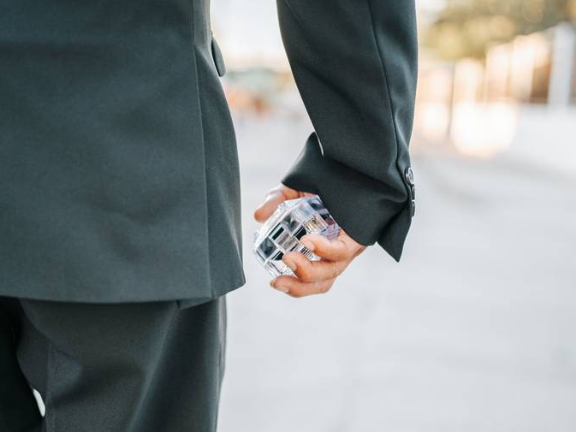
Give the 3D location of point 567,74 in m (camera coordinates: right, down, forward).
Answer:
(5.35, -2.70, 13.38)

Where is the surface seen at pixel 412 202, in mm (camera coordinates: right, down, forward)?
(202, -22, 1153)

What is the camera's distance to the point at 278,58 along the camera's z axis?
50.9 metres

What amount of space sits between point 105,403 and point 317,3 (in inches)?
25.3

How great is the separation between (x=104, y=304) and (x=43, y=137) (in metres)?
0.24

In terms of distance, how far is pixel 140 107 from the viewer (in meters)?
0.94

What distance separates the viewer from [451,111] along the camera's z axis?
25.9m

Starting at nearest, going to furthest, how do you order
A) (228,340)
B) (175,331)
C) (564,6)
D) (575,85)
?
(175,331)
(228,340)
(575,85)
(564,6)

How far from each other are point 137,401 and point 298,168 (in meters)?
0.46

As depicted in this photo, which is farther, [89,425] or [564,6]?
[564,6]

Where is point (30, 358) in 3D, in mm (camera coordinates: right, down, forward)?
(-386, 213, 1097)

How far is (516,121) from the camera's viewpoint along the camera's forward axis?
16.5m

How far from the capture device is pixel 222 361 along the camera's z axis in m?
1.23

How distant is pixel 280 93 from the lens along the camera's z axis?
52330 millimetres

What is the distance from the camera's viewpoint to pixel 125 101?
3.07 feet

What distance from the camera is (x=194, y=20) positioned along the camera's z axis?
99 centimetres

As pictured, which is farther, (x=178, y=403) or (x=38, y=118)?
(x=178, y=403)

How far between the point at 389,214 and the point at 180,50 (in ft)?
1.37

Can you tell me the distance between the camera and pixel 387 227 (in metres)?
1.18

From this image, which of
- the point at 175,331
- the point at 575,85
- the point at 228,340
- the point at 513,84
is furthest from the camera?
the point at 513,84

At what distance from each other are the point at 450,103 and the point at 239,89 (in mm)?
8579

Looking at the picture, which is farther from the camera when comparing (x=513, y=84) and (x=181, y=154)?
(x=513, y=84)

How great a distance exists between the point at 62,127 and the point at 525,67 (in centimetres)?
1708
